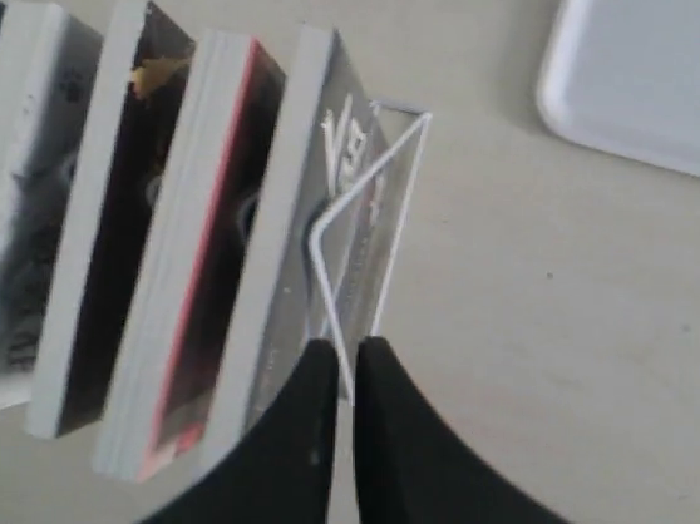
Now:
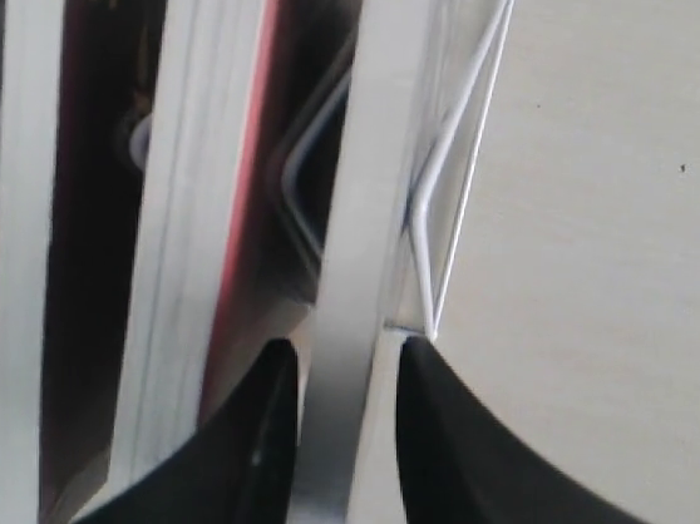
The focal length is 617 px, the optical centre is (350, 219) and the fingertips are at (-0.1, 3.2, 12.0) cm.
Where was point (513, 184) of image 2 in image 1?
[424, 280]
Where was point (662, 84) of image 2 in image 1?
[530, 212]
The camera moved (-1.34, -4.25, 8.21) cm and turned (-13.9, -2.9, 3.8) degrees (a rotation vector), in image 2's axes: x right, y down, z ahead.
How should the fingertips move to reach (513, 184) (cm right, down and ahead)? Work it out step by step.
Same point in image 1: (424, 280)
Lens distortion: small
Without the rotation = (424, 280) rotated by (13.9, 2.9, -3.8) degrees = (456, 123)
Disparity in y = 123 − 184 = -61 px
Pixels from centre = 123 − 219 = -96 px
Depth = (focal length × move down − pixels from centre × move ahead) ÷ disparity = (617 × (-4.25) − (-96) × 8.21) ÷ (-61) = (-2622.25 − (-788.16)) ÷ (-61) = -1834.09 ÷ (-61) = 30.1 cm
Right of the camera = (x − centre x) × depth ÷ focal length = (513 − 350) × 30.1 ÷ 617 = 8.0 cm
Down from the camera = (y − centre y) × depth ÷ focal length = (184 − 219) × 30.1 ÷ 617 = -1.7 cm
Offset = (right, down, depth) − fingertips = (8.0, -1.7, 30.1) − (-0.1, 3.2, 12.0) = (8.1, -4.9, 18.1) cm
Between the fingers? no
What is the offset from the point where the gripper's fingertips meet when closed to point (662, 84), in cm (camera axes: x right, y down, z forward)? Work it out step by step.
Same point in image 1: (530, 212)
Lens distortion: small
Without the rotation = (530, 212) rotated by (13.9, 2.9, -3.8) degrees = (566, 44)
Disparity in x = 566 − 662 = -96 px
Pixels from centre = 566 − 350 = 216 px
Depth = (focal length × move right − pixels from centre × move ahead) ÷ disparity = (617 × (-1.34) − 216 × 8.21) ÷ (-96) = (-826.78 − 1773.36) ÷ (-96) = -2600.14 ÷ (-96) = 27.1 cm
Right of the camera = (x − centre x) × depth ÷ focal length = (662 − 350) × 27.1 ÷ 617 = 13.7 cm
Down from the camera = (y − centre y) × depth ÷ focal length = (84 − 219) × 27.1 ÷ 617 = -5.9 cm
Offset = (right, down, depth) − fingertips = (13.7, -5.9, 27.1) − (-0.1, 3.2, 12.0) = (13.8, -9.1, 15.1) cm
Between the fingers? no
